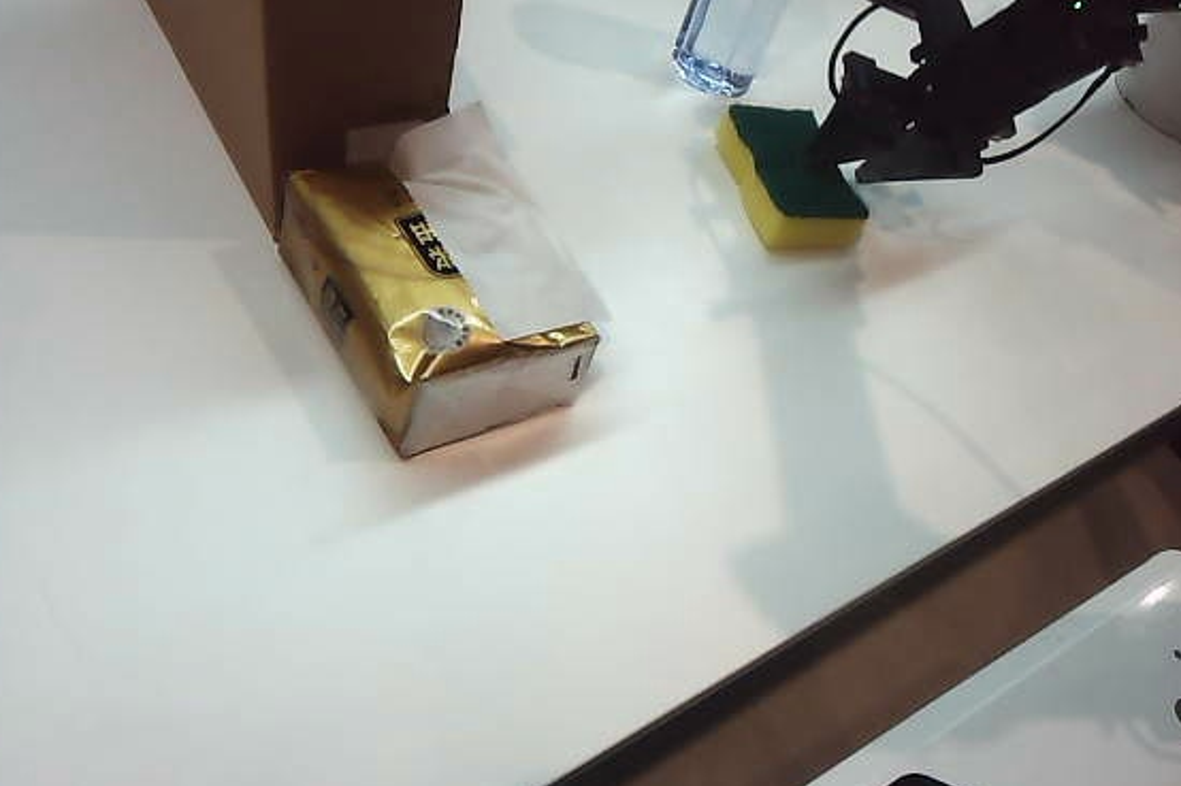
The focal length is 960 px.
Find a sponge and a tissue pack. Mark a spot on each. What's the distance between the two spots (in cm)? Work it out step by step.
Sponge: at (800, 207), depth ≈ 61.8 cm
Tissue pack: at (444, 378), depth ≈ 42.9 cm
Offset in the image plane ≈ 22.4 cm
Depth offset = 61.8 - 42.9 = 18.9 cm
Distance = sqrt(offset in the image plane^2 + depth offset^2) = sqrt(22.4^2 + 18.9^2) = 29.3 cm
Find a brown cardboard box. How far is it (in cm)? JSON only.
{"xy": [301, 54], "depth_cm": 42.3}
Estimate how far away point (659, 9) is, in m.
0.74
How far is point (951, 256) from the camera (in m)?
0.69
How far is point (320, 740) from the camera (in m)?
0.38
